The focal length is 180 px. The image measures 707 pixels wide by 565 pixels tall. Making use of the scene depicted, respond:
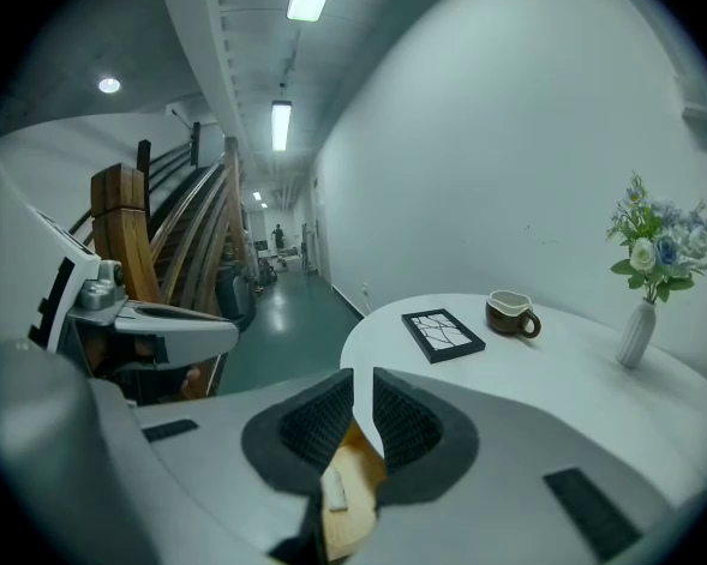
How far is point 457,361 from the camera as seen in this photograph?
0.846 ft

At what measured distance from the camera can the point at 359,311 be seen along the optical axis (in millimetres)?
1874

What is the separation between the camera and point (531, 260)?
404 millimetres

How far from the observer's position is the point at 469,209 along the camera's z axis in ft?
1.89

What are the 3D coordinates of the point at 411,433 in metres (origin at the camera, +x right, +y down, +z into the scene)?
(0.026, 0.071, 0.068)

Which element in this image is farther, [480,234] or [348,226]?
[348,226]

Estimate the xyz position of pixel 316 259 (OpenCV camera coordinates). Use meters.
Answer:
(-0.783, -0.478, 3.764)

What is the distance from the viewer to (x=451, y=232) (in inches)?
26.66

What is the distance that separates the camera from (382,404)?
9.1 centimetres

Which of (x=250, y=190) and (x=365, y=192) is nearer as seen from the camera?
(x=365, y=192)

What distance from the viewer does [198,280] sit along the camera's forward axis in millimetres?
1121

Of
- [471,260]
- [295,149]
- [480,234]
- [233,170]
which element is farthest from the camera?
[295,149]

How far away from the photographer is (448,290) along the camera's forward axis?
2.459ft

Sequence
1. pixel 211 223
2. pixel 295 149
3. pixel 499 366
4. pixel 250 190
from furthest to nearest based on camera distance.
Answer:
pixel 250 190, pixel 295 149, pixel 211 223, pixel 499 366

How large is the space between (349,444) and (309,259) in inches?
150.99

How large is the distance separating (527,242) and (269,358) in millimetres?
1725

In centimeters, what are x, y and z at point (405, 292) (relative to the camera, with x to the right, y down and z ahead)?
(31.2, 5.8, 106.6)

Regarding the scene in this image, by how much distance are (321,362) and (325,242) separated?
76.62 inches

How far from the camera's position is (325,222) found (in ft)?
8.48

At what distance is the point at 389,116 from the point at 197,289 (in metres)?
1.71

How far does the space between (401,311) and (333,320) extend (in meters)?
1.57

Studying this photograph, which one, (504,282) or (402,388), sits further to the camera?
(504,282)

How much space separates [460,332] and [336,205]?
6.603 ft
